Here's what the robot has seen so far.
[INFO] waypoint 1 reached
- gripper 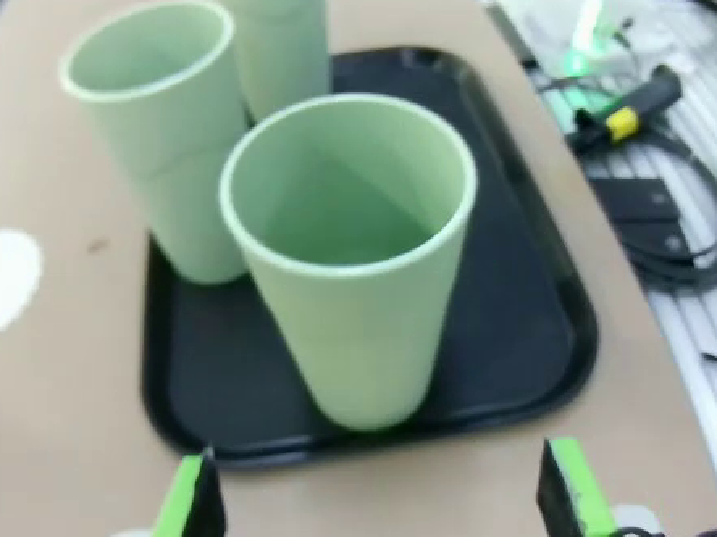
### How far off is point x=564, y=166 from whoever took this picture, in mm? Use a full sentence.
Point x=564, y=166 appears at a camera distance of 416 millimetres.

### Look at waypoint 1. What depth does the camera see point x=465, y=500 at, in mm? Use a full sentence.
The depth of point x=465, y=500 is 284 millimetres.

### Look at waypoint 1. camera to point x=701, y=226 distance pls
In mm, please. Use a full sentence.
From where the picture was taken, point x=701, y=226 is about 558 millimetres away.

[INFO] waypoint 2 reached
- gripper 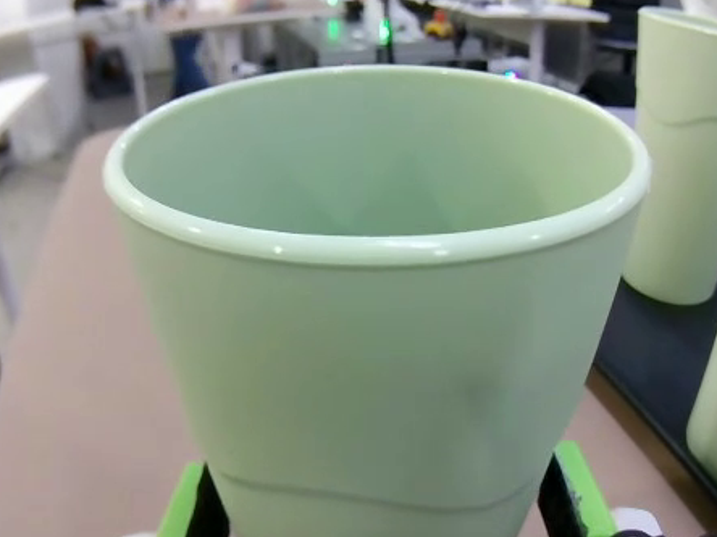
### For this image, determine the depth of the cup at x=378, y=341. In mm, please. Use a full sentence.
The camera sees the cup at x=378, y=341 at a depth of 64 millimetres.

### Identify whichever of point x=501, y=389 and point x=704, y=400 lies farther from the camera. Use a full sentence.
Of point x=501, y=389 and point x=704, y=400, the more distant from the viewpoint is point x=704, y=400.

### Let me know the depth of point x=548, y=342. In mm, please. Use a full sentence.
Measured from the camera, point x=548, y=342 is 71 millimetres away.

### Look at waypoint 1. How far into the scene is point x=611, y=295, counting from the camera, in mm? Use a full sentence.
The z-distance from the camera to point x=611, y=295 is 348 millimetres.

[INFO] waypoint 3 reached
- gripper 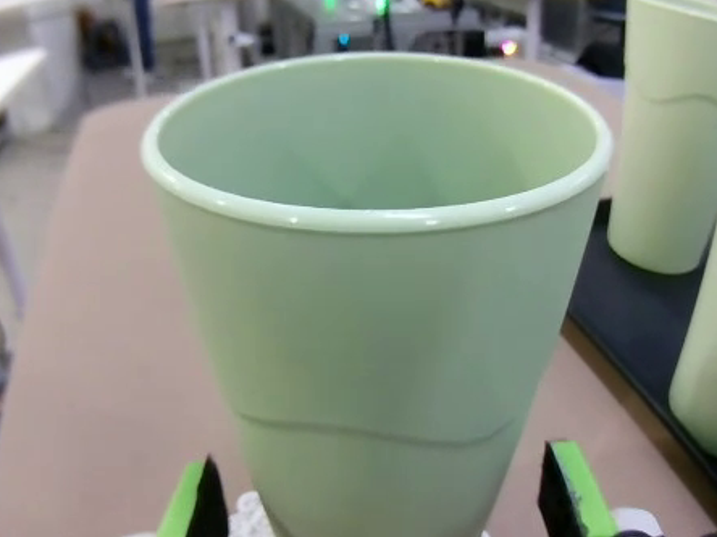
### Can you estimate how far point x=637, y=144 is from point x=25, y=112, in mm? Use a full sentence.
A straight line from point x=25, y=112 to point x=637, y=144 would be 3585 millimetres long.

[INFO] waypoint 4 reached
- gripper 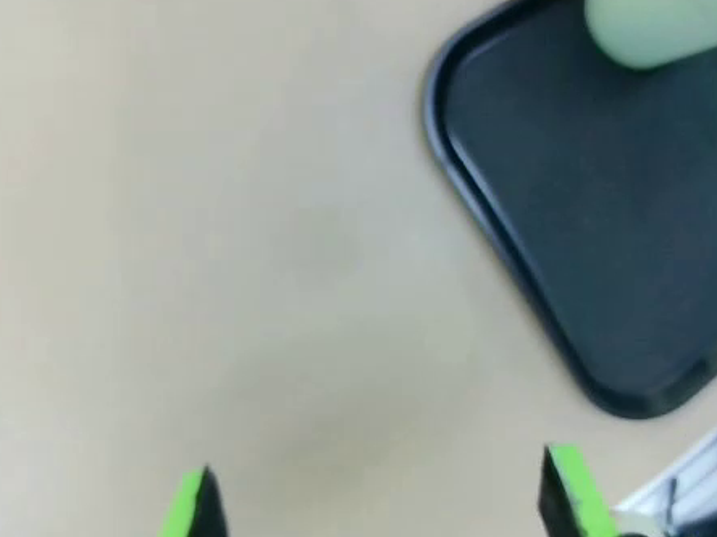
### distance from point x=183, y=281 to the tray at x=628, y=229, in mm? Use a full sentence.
Point x=183, y=281 and the tray at x=628, y=229 sit about 264 millimetres from each other.

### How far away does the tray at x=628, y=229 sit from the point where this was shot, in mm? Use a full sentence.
Relative to the camera, the tray at x=628, y=229 sits at a depth of 328 millimetres.

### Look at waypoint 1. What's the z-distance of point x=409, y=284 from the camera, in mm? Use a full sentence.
The estimated depth of point x=409, y=284 from the camera is 185 millimetres.

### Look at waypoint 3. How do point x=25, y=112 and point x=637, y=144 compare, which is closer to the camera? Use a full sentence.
Of the two, point x=25, y=112 and point x=637, y=144, the one nearest the camera is point x=637, y=144.

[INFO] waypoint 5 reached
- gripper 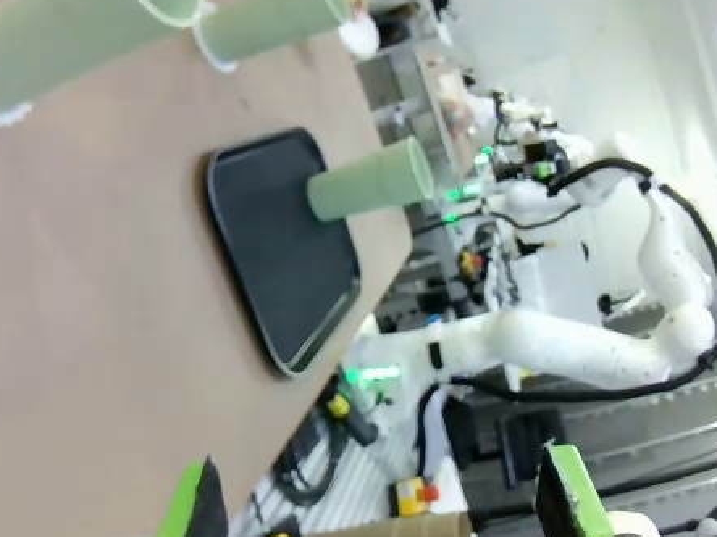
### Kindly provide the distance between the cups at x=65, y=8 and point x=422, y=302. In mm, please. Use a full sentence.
The estimated distance from point x=422, y=302 to the cups at x=65, y=8 is 2768 millimetres.

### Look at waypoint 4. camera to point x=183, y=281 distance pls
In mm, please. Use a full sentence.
From the lens, point x=183, y=281 is about 328 millimetres away.

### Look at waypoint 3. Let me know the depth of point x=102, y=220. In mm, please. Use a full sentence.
Point x=102, y=220 is at a depth of 400 millimetres.

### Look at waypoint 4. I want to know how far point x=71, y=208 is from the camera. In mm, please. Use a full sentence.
From the lens, point x=71, y=208 is about 323 millimetres away.

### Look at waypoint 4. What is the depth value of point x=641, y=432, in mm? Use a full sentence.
The z-distance from the camera to point x=641, y=432 is 344 millimetres.

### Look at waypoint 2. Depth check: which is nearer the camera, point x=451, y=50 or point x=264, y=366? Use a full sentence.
Depth-wise, of point x=451, y=50 and point x=264, y=366, the nearer is point x=264, y=366.

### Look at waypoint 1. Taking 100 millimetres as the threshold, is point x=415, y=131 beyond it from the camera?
Yes

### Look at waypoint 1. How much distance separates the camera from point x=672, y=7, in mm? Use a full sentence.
Seen from the camera, point x=672, y=7 lies at a depth of 824 millimetres.

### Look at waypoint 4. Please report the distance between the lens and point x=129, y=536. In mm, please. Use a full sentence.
Seen from the camera, point x=129, y=536 lies at a depth of 343 millimetres.

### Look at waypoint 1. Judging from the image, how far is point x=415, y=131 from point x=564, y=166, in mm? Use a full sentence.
The vector from point x=415, y=131 to point x=564, y=166 has a length of 238 millimetres.

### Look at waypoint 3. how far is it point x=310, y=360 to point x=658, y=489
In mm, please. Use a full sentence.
The real-world distance between point x=310, y=360 and point x=658, y=489 is approximately 195 millimetres.

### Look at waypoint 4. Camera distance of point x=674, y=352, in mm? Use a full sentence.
Relative to the camera, point x=674, y=352 sits at a depth of 335 millimetres.

